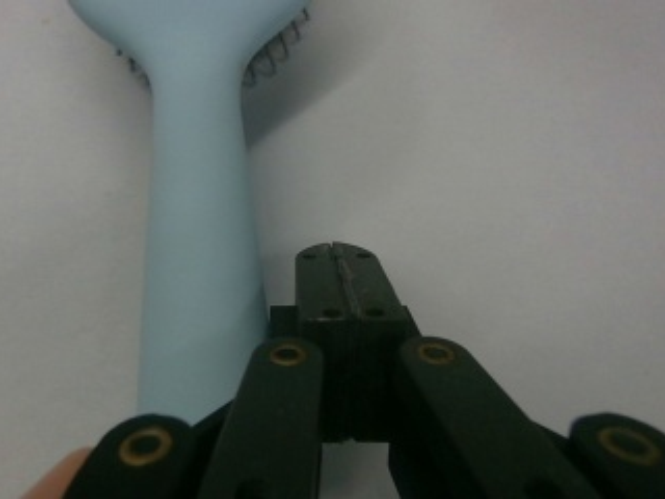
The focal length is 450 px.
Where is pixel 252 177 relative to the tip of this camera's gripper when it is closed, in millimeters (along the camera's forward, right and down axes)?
(14, -23, -28)

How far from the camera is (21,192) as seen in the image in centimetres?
12.3

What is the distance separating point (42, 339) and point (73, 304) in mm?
11

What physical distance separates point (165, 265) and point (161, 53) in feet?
0.172

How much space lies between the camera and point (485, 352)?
0.374 feet

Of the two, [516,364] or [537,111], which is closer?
[516,364]

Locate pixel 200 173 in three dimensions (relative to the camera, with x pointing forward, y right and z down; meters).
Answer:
(0.100, -0.030, -0.017)

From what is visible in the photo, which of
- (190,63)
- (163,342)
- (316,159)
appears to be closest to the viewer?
(163,342)

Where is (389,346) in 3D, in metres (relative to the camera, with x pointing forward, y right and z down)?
(0.076, 0.009, 0.016)

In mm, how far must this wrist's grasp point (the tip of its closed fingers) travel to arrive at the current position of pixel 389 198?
30

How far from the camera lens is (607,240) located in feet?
0.413

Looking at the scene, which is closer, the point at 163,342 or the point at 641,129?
the point at 163,342

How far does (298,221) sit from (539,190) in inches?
2.66

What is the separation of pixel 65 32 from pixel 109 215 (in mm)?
73

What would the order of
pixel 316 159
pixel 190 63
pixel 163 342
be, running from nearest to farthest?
pixel 163 342, pixel 190 63, pixel 316 159

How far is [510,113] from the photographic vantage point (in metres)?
0.139

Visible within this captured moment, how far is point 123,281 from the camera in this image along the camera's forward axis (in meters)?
0.115

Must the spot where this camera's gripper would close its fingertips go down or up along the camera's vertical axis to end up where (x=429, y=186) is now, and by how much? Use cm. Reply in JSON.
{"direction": "up", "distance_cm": 2.5}

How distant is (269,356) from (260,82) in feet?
0.329

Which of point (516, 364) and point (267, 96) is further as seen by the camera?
point (267, 96)

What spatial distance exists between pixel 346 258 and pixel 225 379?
0.035 m

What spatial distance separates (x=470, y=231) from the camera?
0.410 ft

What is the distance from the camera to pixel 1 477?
0.322ft

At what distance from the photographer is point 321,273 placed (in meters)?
0.089

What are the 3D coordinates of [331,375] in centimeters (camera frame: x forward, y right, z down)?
(7.5, 0.0, 2.1)

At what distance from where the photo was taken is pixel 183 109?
0.338 feet

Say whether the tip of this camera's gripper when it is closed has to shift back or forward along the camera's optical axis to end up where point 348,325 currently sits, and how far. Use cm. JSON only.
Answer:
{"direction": "back", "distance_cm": 3.9}
